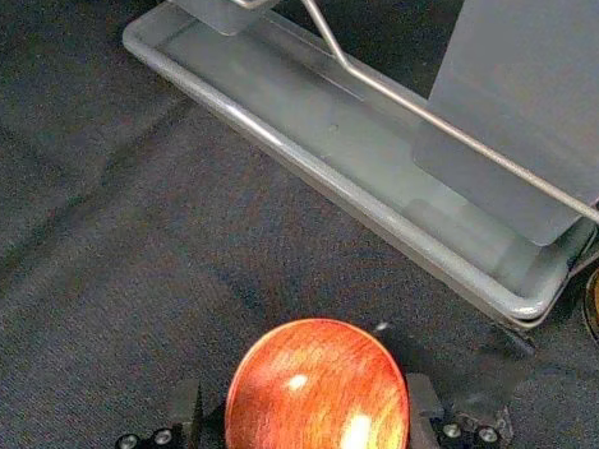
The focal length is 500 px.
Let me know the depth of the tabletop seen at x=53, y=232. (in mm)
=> 224 millimetres.
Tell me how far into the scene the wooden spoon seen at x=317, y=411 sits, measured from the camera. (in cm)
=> 17.5 centimetres.
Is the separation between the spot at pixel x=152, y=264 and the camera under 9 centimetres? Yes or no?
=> No.
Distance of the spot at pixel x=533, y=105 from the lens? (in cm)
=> 14.3 centimetres.
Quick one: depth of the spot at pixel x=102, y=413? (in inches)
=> 7.7 inches.
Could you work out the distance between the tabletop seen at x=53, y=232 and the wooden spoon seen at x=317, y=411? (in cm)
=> 14.2 centimetres.
